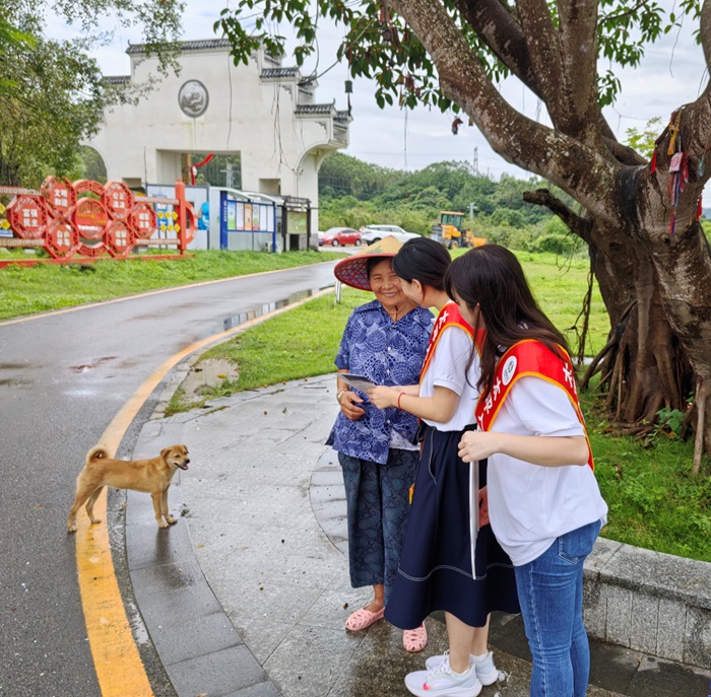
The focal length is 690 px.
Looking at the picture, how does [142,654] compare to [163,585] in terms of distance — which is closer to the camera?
[142,654]

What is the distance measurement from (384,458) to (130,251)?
766 inches

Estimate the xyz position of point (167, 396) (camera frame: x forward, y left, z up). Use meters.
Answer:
(7.20, 1.97, -0.50)

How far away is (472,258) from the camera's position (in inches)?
84.5

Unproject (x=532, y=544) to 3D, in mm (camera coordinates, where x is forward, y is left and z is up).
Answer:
(2068, -531, -587)

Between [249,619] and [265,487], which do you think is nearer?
[249,619]

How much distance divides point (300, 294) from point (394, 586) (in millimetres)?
14686

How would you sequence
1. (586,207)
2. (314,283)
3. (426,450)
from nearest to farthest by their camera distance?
(426,450) < (586,207) < (314,283)

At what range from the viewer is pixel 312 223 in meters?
33.4

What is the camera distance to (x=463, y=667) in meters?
2.59

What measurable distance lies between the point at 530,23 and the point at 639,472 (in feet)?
9.94

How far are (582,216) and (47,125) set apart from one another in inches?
550

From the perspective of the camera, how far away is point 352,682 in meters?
2.72

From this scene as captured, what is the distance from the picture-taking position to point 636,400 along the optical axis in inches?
203

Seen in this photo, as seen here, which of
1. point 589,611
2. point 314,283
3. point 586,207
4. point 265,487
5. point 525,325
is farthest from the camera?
point 314,283

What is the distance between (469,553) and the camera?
7.79ft

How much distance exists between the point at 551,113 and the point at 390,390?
307 centimetres

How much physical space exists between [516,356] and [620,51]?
704 cm

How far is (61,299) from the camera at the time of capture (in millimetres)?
13195

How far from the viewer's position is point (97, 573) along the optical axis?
3584 millimetres

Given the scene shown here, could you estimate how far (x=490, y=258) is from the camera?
2129mm

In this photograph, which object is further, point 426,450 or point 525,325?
point 426,450

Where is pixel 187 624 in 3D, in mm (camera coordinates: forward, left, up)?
(3109, 757, -1244)
